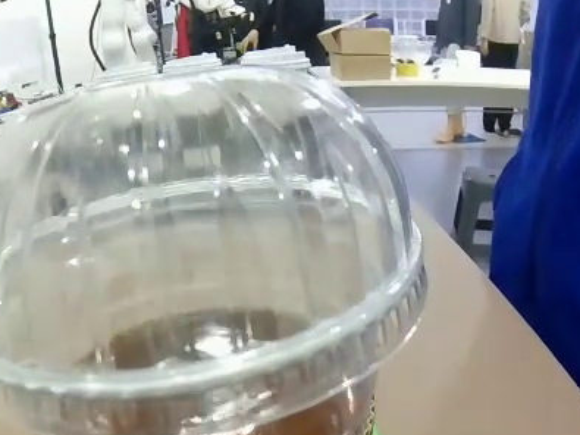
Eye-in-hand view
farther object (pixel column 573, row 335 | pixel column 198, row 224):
pixel column 573, row 335
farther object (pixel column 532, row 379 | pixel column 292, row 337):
pixel column 532, row 379
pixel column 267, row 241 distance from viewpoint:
8 cm
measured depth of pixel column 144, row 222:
8 cm
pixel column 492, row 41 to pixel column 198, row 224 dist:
505 cm
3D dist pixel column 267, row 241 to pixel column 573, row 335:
38 cm
